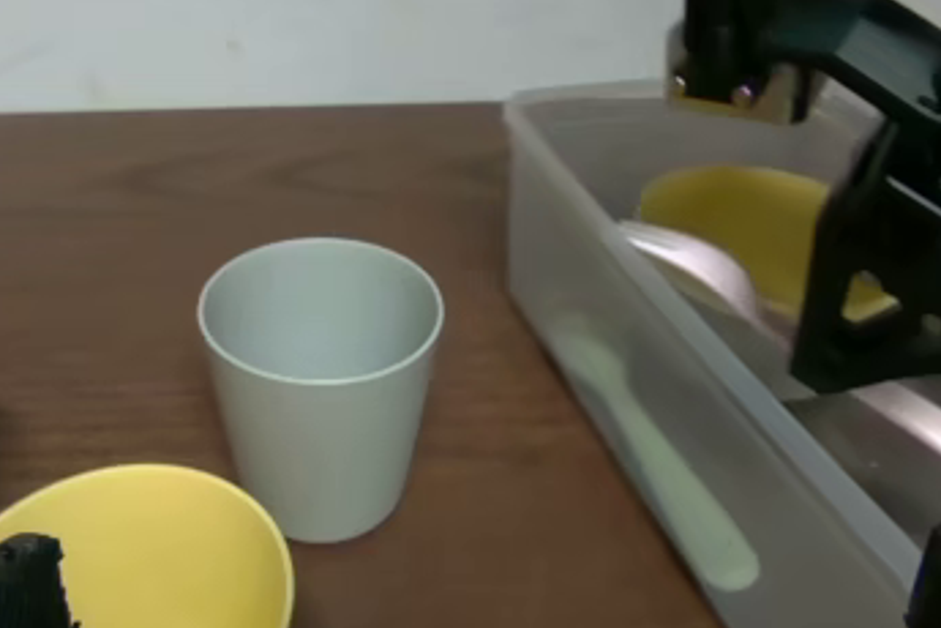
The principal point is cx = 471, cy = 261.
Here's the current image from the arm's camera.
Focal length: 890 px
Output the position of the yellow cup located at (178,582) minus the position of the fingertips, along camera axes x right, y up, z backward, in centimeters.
(-7.7, -5.1, -13.8)

